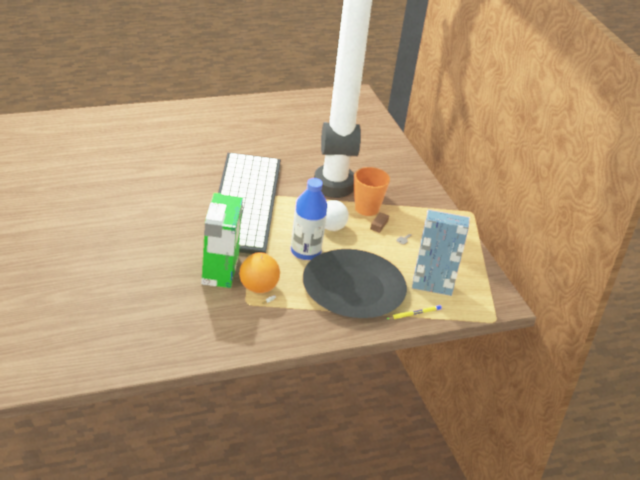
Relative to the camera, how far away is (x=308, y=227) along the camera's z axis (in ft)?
7.278

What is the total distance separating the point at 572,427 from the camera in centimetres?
316.4

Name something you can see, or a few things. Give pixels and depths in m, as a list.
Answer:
- box (221,240): 2.101 m
- block (379,222): 2.380 m

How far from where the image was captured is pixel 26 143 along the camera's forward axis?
98.39 inches

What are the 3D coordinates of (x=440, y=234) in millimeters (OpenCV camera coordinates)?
(244, -11, 2141)

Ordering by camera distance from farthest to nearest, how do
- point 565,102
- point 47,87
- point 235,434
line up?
1. point 47,87
2. point 235,434
3. point 565,102

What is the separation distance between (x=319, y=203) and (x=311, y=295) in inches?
7.63

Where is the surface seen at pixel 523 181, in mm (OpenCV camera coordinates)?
(476, -137, 2472)

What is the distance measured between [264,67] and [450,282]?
2.641m

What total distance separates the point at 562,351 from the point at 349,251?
552mm

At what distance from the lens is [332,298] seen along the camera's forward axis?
2179mm

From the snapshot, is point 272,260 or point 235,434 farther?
point 235,434

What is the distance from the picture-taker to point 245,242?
89.57 inches

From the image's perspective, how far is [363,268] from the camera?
2266 mm

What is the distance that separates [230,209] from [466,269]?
21.62 inches

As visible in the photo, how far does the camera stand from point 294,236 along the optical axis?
2254mm

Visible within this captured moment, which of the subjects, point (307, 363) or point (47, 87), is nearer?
point (307, 363)

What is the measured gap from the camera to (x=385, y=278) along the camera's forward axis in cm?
224.2
